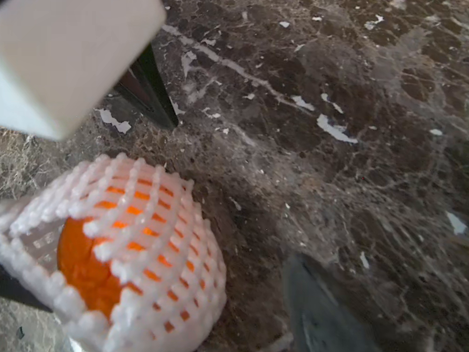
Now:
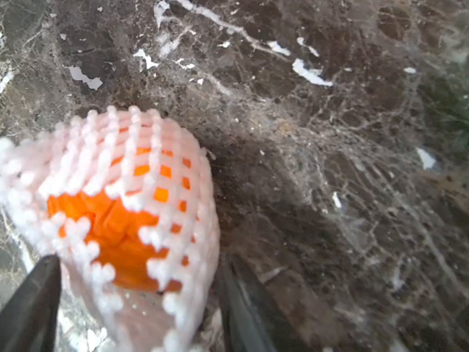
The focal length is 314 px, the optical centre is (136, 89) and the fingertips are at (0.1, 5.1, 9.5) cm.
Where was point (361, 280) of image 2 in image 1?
[393, 348]
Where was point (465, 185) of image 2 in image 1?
out of view
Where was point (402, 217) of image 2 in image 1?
[434, 284]
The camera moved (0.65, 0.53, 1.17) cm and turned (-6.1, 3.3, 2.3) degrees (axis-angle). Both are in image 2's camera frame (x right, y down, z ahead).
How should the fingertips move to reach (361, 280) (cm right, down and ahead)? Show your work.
Same point in image 1: (393, 348)
Lens distortion: small
With the camera's turn undone = (393, 348) rotated by (6.1, -3.3, -2.3) degrees = (355, 278)
Shift in x = 355 − 361 = -6 px, too small to triangulate
Depth ≈ 12.4 cm
Right of the camera ≈ 8.9 cm
Down from the camera ≈ 7.0 cm
From the fingertips = (right, down, depth) − fingertips = (8.9, 7.0, 12.4) − (0.1, 5.1, 9.5) = (8.8, 1.9, 2.9) cm
Is that point where the fingertips would close? no
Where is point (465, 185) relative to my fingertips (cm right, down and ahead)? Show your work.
Same point in image 1: out of view, so can't triangulate
Depth ≈ 12.6 cm
Right of the camera ≈ 13.3 cm
Down from the camera ≈ 3.6 cm
From the fingertips = (right, down, depth) − fingertips = (13.3, 3.6, 12.6) − (0.1, 5.1, 9.5) = (13.2, -1.5, 3.1) cm
Is that point where the fingertips would close? no
